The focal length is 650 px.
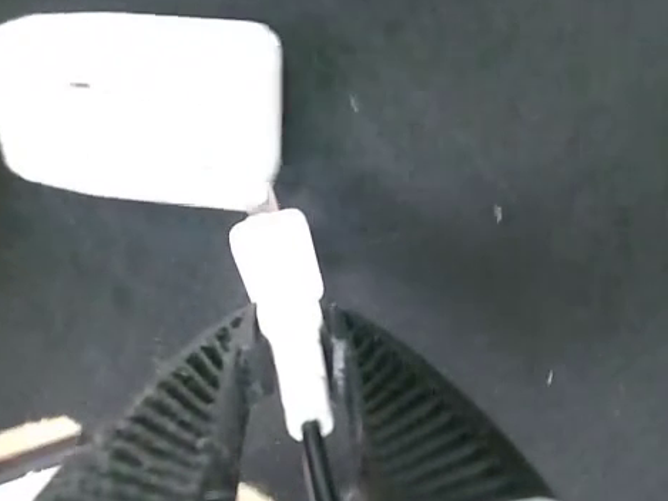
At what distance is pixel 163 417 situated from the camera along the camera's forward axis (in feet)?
0.32

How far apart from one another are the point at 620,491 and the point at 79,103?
0.17 meters

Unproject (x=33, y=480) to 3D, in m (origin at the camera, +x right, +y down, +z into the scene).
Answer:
(-0.087, 0.066, 0.188)

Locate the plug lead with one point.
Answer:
(326, 493)

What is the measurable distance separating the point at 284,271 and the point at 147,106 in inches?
1.51

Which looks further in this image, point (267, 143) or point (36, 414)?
point (36, 414)

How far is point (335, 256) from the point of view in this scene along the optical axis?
145 mm

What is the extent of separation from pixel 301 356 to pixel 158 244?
0.05 metres

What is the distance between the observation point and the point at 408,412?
99 mm

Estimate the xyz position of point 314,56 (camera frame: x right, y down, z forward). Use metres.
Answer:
(-0.004, -0.037, 0.124)

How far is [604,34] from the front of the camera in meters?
0.12

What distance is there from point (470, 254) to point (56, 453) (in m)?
0.13

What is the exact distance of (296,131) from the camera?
0.431ft

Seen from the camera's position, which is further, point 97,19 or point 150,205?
point 150,205

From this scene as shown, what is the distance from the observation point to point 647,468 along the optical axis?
0.565 ft

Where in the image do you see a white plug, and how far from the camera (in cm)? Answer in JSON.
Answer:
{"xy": [281, 282], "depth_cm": 12.2}

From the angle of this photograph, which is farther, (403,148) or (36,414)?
(36,414)

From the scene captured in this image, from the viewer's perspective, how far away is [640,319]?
149 millimetres

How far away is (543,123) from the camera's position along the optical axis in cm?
12.8
